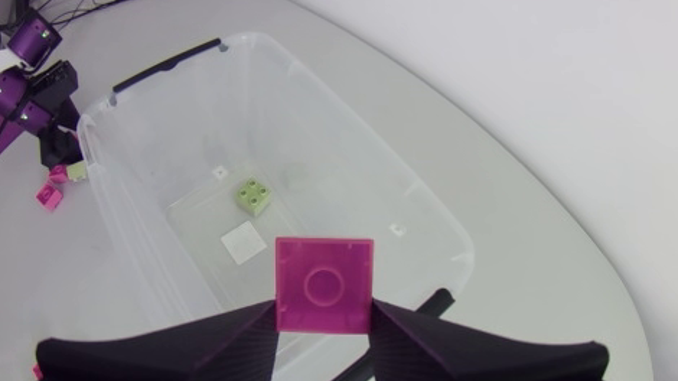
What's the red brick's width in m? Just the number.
0.030
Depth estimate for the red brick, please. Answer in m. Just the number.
0.101
